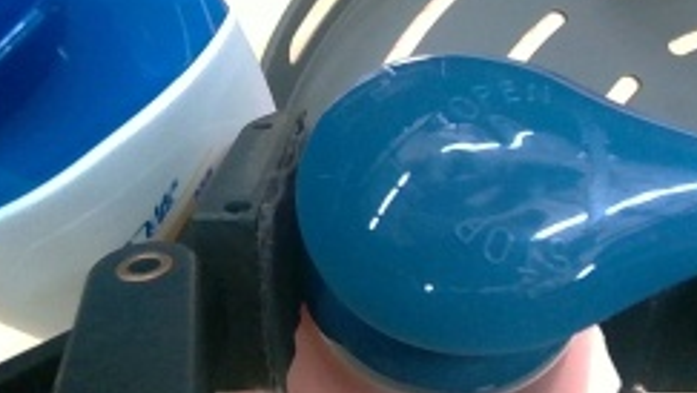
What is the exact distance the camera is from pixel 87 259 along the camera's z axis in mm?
71

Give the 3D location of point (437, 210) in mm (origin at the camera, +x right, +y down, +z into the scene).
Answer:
(10, 2, 72)

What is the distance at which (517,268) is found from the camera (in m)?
0.070

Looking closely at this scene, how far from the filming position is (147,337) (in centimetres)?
6.2

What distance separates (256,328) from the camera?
0.262 feet

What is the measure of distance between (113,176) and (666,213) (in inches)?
2.56

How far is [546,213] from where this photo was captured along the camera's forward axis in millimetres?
71

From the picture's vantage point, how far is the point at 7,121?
0.062 metres

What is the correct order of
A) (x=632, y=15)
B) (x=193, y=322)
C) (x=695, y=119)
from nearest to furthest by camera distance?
1. (x=193, y=322)
2. (x=695, y=119)
3. (x=632, y=15)

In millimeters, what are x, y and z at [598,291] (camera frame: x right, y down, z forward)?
(29, 11, 71)

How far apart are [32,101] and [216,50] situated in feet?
0.092

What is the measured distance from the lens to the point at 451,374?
0.273ft

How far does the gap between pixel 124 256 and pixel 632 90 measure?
215mm

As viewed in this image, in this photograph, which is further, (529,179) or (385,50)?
(385,50)

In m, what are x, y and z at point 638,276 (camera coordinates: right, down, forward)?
(0.034, 0.009, 0.071)

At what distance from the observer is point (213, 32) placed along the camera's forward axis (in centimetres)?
8.4

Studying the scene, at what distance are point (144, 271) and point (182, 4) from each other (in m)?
0.033

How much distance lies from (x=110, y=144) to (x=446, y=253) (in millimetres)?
40

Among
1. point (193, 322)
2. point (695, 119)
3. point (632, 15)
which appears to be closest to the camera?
point (193, 322)

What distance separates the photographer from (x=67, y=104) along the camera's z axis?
66 millimetres

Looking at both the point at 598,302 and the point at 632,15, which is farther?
the point at 632,15

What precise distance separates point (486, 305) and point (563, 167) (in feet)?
0.061

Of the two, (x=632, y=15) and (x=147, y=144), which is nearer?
(x=147, y=144)
